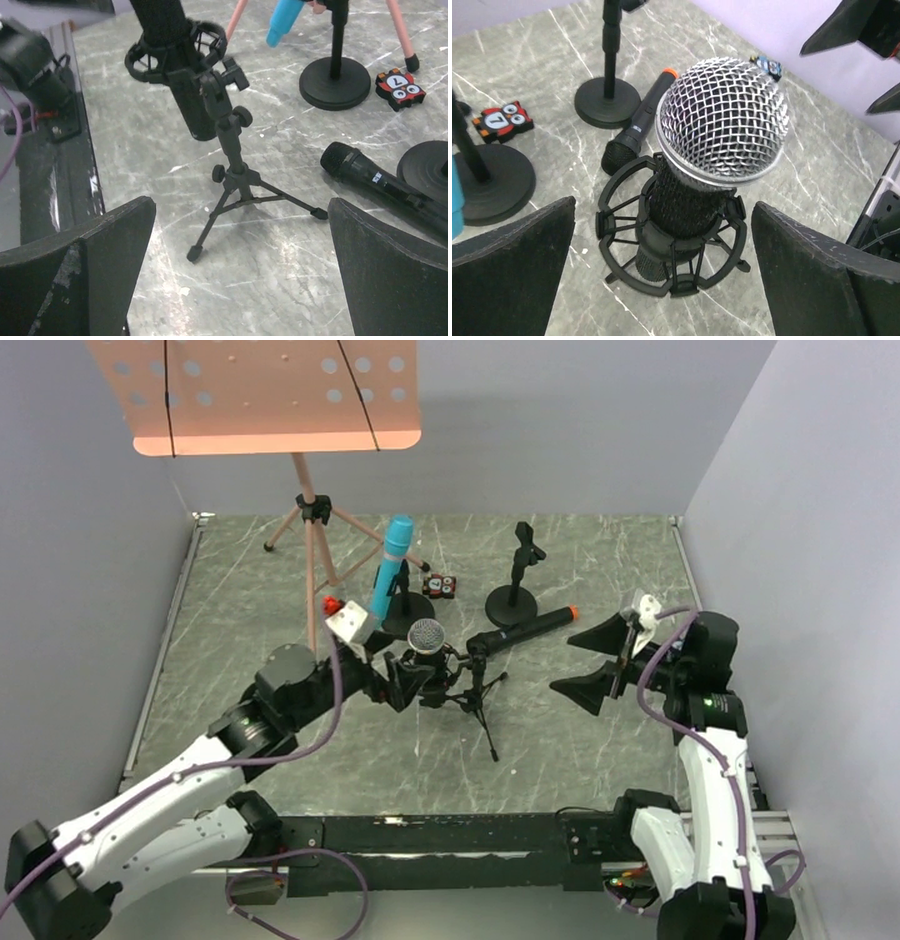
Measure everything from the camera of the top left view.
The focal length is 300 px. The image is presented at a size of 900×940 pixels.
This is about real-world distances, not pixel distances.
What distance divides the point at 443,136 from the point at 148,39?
40.6cm

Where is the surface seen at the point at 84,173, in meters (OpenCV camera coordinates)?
(-0.220, 0.009, 0.498)

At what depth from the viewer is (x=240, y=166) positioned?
0.32m

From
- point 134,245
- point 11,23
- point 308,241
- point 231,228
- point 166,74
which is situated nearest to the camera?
point 134,245

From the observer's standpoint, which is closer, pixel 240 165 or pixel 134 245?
pixel 134 245

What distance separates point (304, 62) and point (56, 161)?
1.498 feet

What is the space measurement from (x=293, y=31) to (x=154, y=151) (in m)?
0.36

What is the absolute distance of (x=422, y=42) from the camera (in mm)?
509

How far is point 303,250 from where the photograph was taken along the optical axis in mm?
361

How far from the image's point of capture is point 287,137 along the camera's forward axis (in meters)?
0.46

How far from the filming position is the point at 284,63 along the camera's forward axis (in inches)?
21.52

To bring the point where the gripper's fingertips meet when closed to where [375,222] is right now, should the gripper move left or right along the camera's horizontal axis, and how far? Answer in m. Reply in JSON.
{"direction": "right", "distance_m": 0.046}

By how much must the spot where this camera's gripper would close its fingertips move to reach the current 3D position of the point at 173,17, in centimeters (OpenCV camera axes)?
(-4.8, -14.1, 10.2)

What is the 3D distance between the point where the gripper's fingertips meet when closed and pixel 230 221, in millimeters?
258

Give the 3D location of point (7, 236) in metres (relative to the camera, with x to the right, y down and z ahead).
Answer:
(-0.307, 0.097, 0.457)

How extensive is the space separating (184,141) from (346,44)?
0.35 m

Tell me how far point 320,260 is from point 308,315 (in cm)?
6.3

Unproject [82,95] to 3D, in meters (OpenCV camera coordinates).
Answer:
(-0.272, -0.139, 0.609)

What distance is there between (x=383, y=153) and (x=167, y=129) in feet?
1.10

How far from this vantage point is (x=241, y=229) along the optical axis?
392 mm

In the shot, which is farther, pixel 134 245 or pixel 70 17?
pixel 70 17

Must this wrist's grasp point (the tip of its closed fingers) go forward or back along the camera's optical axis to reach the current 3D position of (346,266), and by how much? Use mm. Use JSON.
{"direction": "back", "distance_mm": 32}

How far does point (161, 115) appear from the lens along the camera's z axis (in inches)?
21.12

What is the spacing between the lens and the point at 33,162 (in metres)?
0.53

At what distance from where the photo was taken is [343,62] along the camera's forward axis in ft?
1.61

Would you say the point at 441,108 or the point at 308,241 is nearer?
the point at 308,241

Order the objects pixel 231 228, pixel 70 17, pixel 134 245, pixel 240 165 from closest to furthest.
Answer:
1. pixel 134 245
2. pixel 240 165
3. pixel 231 228
4. pixel 70 17
